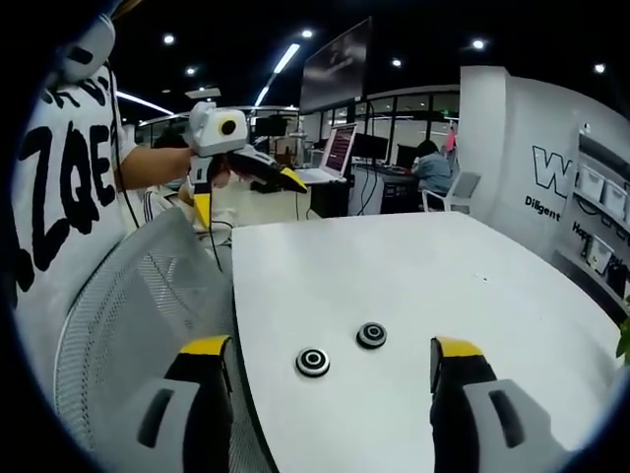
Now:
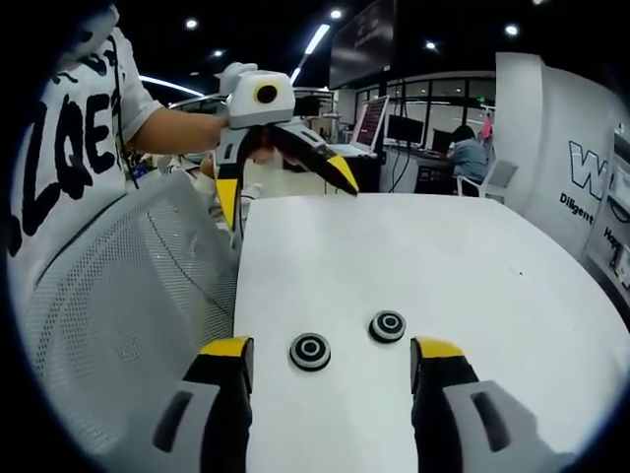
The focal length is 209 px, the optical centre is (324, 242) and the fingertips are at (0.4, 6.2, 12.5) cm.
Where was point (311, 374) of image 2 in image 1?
[316, 380]
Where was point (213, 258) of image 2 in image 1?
[208, 286]
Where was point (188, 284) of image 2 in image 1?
[187, 312]
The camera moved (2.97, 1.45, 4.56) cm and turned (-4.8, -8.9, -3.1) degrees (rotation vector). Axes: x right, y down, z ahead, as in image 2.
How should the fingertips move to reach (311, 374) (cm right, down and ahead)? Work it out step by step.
Match in image 1: (316, 380)
Lens distortion: large, but it has little effect on this depth
With the camera's turn undone = (316, 380) rotated by (4.8, 8.9, 3.1) degrees = (341, 357)
Parallax in x = 341 - 311 = 30 px
Pixels from centre = 341 - 324 = 17 px
Depth = (focal length * move right - pixels from centre * move ahead) / parallax = (209 * 2.97 - 17 * 4.56) / 30 = (620.73 - 77.52) / 30 = 543.21 / 30 = 18.1 cm
Right of the camera ≈ -1.2 cm
Down from the camera ≈ 13.4 cm
From the fingertips = (right, down, depth) - fingertips = (-1.2, 13.4, 18.1) - (0.4, 6.2, 12.5) = (-1.6, 7.2, 5.6) cm
Is that point where the fingertips would close? no
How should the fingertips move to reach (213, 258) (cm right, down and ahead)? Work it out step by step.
Match in image 1: (208, 286)
Lens distortion: large, but it has little effect on this depth
With the camera's turn undone = (208, 286) rotated by (4.8, 8.9, 3.1) degrees = (247, 261)
Parallax in x = 247 - 213 = 34 px
Pixels from centre = 247 - 324 = -77 px
Depth = (focal length * move right - pixels from centre * move ahead) / parallax = (209 * 2.97 - (-77) * 4.56) / 34 = (620.73 - (-351.12)) / 34 = 971.85 / 34 = 28.6 cm
Right of the camera ≈ -16.9 cm
Down from the camera ≈ 2.4 cm
From the fingertips = (right, down, depth) - fingertips = (-16.9, 2.4, 28.6) - (0.4, 6.2, 12.5) = (-17.3, -3.8, 16.1) cm
Is that point where the fingertips would close? no
